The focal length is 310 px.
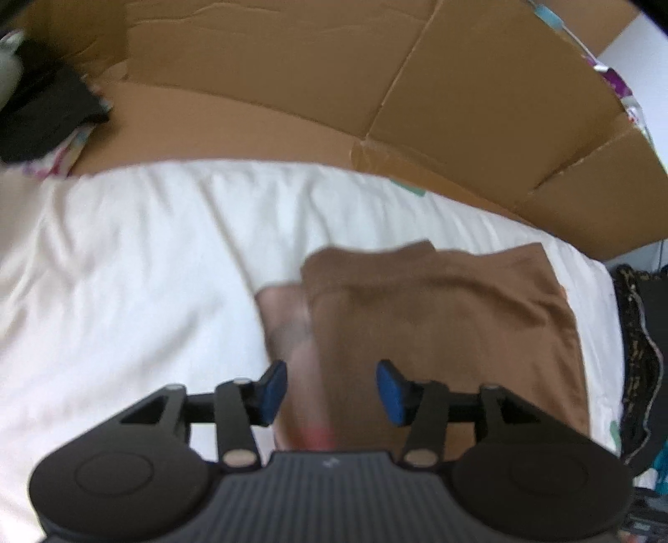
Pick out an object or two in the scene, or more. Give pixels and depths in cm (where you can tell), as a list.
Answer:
- white sheet [125, 272]: 16.9 cm
- brown garment [451, 326]

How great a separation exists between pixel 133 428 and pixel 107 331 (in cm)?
12.8

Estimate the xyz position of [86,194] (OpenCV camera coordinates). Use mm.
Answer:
(-187, -75, 173)

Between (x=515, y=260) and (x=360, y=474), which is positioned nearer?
(x=360, y=474)

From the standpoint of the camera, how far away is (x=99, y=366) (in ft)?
0.478

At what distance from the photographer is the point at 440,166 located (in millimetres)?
315

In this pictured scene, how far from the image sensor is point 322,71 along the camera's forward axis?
240 millimetres

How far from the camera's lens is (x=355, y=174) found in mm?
257

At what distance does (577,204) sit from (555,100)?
0.531 ft

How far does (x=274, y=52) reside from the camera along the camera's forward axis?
0.741ft

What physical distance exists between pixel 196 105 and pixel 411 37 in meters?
0.204

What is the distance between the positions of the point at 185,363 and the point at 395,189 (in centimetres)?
22.5

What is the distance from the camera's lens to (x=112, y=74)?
9.19 inches

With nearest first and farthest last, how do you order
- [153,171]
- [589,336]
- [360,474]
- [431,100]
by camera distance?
1. [360,474]
2. [153,171]
3. [431,100]
4. [589,336]

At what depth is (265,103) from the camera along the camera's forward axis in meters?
0.278

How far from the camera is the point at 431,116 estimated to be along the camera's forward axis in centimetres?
26.1

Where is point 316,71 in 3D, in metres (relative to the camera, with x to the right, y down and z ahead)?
(-0.014, -0.212, 0.241)
